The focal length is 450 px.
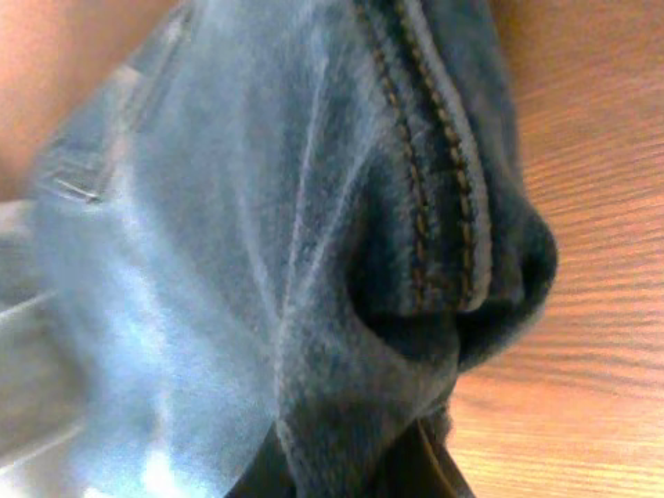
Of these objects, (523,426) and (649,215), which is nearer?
(649,215)

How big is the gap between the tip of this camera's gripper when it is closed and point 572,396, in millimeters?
103

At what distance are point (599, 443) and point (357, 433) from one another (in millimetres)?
124

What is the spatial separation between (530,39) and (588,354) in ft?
0.327

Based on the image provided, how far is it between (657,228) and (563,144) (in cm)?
3.5

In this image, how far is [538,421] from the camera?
0.162m

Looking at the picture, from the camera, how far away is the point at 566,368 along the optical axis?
15.2 cm

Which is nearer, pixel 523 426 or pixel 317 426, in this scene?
pixel 317 426

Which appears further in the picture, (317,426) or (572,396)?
(572,396)

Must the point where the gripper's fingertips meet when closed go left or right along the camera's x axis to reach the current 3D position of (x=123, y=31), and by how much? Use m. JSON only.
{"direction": "left", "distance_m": 0.105}

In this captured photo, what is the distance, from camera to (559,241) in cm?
14.2

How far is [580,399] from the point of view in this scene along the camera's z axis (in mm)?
152

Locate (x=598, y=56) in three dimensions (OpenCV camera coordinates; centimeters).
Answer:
(7.3, -5.3, 12.4)

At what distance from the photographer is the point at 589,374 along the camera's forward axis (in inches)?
5.82

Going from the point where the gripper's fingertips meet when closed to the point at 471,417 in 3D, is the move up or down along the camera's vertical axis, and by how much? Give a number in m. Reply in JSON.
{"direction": "down", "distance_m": 0.031}

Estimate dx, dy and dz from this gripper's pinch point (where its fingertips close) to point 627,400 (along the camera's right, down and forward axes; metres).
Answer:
(0.096, 0.013, 0.049)

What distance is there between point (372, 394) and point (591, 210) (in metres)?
0.099

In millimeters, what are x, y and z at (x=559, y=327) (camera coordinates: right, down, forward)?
(75, 26, 149)

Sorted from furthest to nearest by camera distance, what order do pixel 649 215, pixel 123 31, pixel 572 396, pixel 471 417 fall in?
1. pixel 123 31
2. pixel 471 417
3. pixel 572 396
4. pixel 649 215

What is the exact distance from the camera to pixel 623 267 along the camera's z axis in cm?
13.4

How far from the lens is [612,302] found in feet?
0.454

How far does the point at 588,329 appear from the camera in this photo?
0.144 meters

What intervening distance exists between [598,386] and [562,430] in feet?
0.073

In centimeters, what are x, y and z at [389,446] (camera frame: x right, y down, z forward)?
(0.9, 3.0, 6.7)

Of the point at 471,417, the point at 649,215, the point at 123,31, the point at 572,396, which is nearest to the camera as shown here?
the point at 649,215

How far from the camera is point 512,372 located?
0.162 m

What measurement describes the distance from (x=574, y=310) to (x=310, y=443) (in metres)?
0.111
